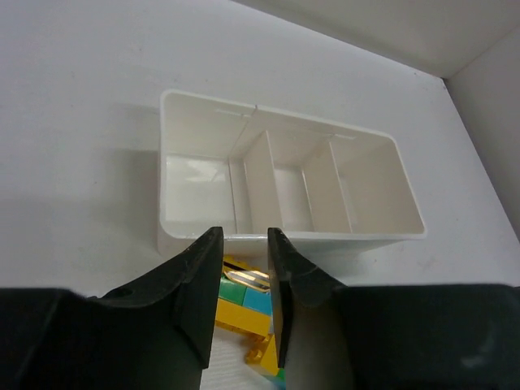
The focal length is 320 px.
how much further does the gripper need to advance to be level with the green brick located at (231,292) Roughly 3.9 cm ahead of the tips.
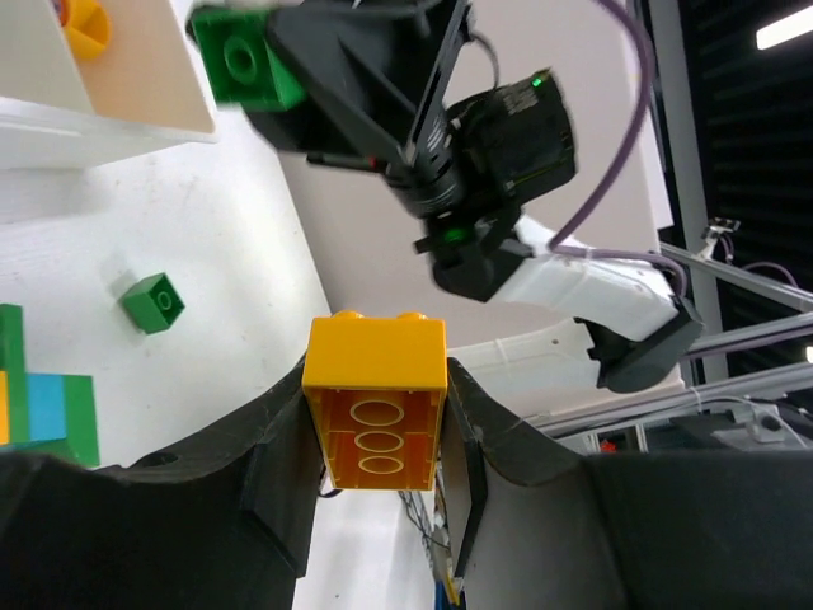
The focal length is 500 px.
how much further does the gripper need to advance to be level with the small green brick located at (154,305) Roughly 13.6 cm ahead of the tips.
